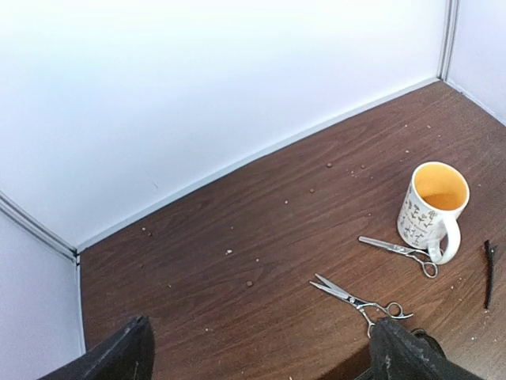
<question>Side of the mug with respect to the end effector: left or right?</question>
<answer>right</answer>
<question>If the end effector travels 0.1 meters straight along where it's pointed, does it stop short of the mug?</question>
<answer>yes</answer>
